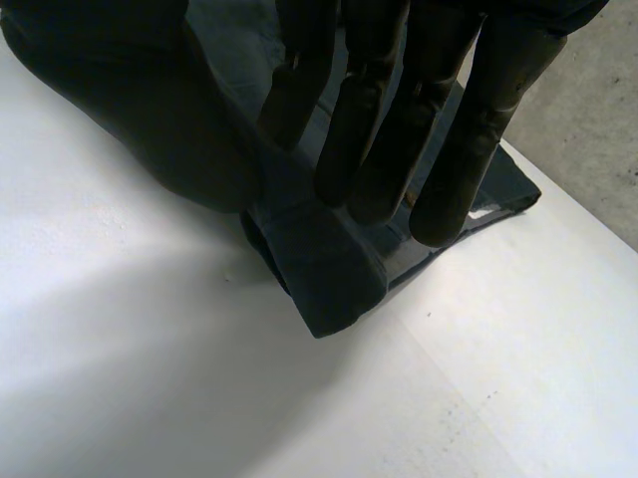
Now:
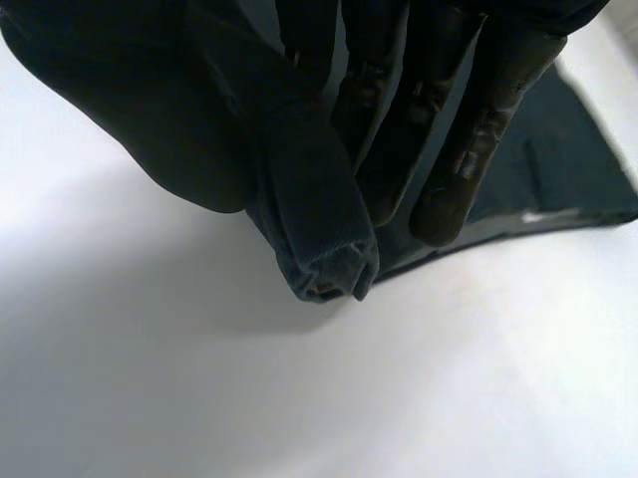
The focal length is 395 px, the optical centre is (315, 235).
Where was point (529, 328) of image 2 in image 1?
[537, 436]
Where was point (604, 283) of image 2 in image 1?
[580, 354]
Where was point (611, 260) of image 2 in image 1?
[575, 326]
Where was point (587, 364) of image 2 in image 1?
[612, 463]
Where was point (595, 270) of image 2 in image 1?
[567, 342]
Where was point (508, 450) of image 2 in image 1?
out of view
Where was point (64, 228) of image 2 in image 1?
out of view
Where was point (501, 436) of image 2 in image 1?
out of view
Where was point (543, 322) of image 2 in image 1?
[547, 423]
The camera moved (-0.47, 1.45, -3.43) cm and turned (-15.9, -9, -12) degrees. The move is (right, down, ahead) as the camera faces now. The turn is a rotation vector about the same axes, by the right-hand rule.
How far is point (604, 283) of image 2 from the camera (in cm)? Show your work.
Same point in image 1: (580, 354)
Lens distortion: small
Corrected for the turn = (580, 354) rotated by (15.9, 9, 12) degrees = (636, 310)
Shift in x = 636 - 604 = 32 px
Pixels from centre = 636 - 315 = 321 px
Depth = (focal length · move right - pixels from centre · move ahead) / shift = (395 · (-0.47) - 321 · (-3.43)) / 32 = (-185.65 - (-1101.03)) / 32 = 915.38 / 32 = 28.6 cm
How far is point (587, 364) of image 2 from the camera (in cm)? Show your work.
Same point in image 1: (612, 463)
Lens distortion: small
Corrected for the turn = (612, 463) rotated by (15.9, 9, 12) degrees = (625, 412)
Shift in y = 412 - 364 = 48 px
Pixels from centre = 412 - 235 = 177 px
Depth = (focal length · move down - pixels from centre · move ahead) / shift = (395 · 1.45 - 177 · (-3.43)) / 48 = (572.75 - (-607.11)) / 48 = 1179.86 / 48 = 24.6 cm
